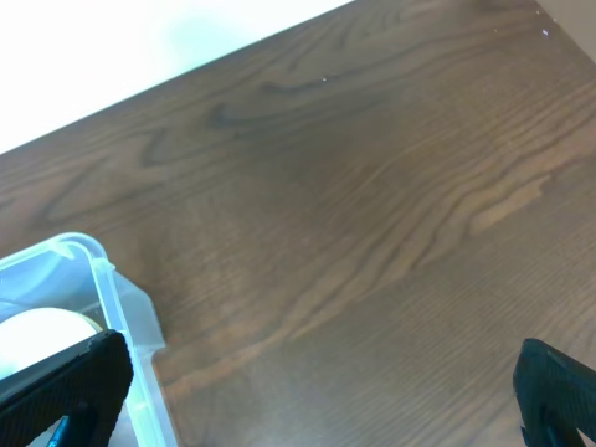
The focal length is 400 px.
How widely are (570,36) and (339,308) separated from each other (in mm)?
467

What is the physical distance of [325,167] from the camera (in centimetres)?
46.3

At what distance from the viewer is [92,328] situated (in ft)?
1.131

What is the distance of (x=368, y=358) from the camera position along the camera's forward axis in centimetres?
39.5

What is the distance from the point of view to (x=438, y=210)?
439 mm

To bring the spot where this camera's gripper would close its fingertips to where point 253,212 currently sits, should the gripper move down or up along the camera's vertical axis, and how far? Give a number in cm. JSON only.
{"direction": "up", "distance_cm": 4.6}

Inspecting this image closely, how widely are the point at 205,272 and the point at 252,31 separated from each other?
0.303 meters

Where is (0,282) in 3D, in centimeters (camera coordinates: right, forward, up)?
(-22.3, 31.1, -4.4)

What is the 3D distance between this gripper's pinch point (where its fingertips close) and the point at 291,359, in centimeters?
32.0

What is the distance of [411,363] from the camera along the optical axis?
1.282ft

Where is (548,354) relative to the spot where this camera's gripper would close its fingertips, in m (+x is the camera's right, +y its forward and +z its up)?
(0.050, -0.011, 0.006)

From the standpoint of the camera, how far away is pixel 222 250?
438 mm

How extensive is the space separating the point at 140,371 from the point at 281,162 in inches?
10.67

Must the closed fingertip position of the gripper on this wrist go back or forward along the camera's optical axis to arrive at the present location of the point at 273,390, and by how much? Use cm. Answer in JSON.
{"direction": "forward", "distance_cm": 29.5}

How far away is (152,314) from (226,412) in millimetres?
120

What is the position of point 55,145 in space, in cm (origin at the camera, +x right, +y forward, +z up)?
(-28.8, 48.9, 9.2)

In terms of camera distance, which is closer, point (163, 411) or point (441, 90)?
point (163, 411)

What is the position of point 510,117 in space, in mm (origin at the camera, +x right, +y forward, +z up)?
(257, 472, 128)

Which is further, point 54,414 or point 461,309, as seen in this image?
point 461,309

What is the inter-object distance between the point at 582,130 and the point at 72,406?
1.844 feet

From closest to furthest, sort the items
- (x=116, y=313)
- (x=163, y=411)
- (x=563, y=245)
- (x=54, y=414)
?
1. (x=54, y=414)
2. (x=116, y=313)
3. (x=163, y=411)
4. (x=563, y=245)

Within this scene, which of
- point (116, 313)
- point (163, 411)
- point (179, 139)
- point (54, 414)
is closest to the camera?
point (54, 414)

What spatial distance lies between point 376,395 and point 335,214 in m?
0.189

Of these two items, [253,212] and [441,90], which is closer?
[253,212]

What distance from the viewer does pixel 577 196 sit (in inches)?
17.15

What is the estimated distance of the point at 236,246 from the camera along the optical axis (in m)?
0.438

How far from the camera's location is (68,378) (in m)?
0.073
